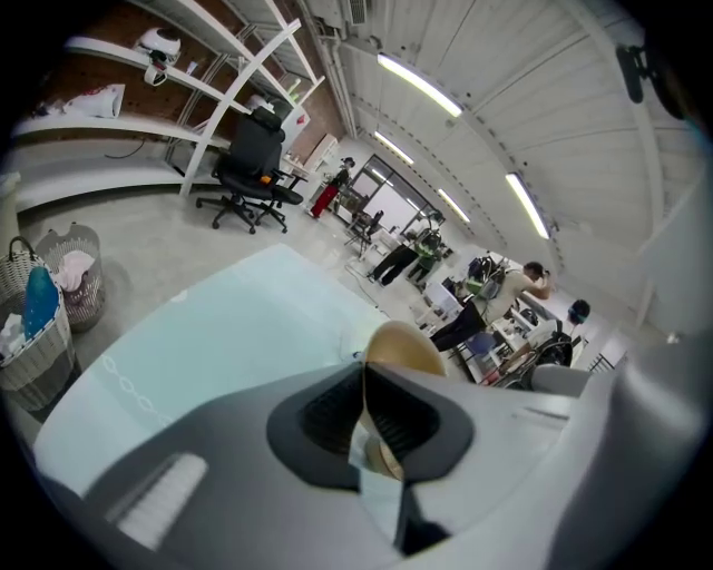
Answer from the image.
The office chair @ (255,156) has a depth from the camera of 4 feet.
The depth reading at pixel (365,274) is 9 feet.
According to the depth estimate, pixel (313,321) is 1 foot from the camera.
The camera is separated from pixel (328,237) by 10 feet.
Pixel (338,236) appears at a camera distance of 12 feet.
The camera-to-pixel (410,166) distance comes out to 14 feet.
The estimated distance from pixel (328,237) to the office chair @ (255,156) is 6 feet.
